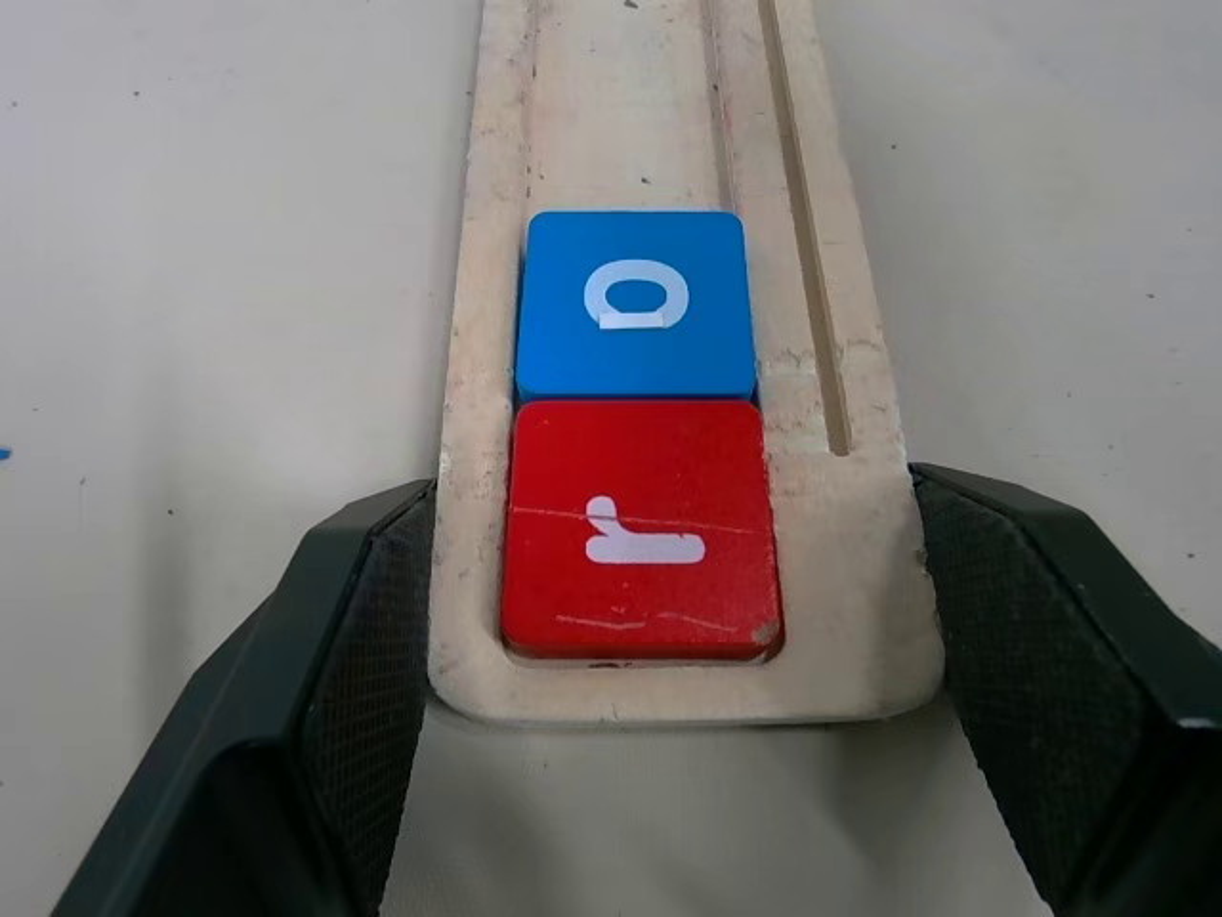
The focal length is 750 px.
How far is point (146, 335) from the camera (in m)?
0.126
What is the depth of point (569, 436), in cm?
9.6
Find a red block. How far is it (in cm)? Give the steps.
Location: (638, 543)
Edge pixels: (508, 531), (772, 531)
Span in the image = 772 - 508 = 264 px
Actual span ~ 3.2 cm
Depth = focal length * actual span / span in the image = 750 * 3.2 / 264 = 9.1 cm
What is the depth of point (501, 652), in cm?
8.8
